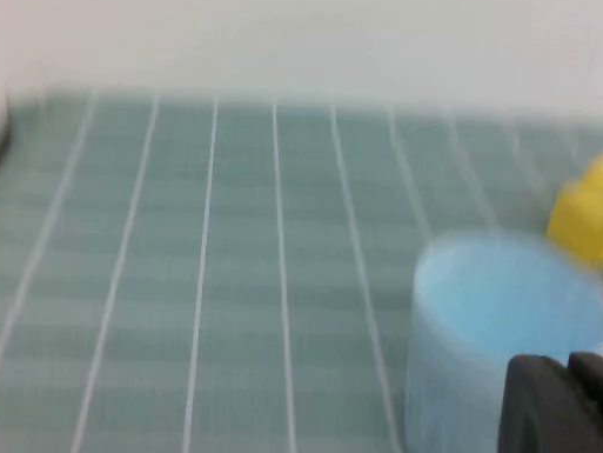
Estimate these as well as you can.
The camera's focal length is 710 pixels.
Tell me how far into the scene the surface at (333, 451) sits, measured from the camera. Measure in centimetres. It's about 32.4 centimetres away.
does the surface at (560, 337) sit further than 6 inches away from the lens Yes
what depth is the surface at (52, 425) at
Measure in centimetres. 32.1 centimetres from the camera.
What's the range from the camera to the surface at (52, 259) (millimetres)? It's 414 millimetres away.
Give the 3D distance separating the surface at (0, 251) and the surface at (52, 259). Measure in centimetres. Looks like 3.1 centimetres.
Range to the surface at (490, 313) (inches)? I'd say 13.1 inches.
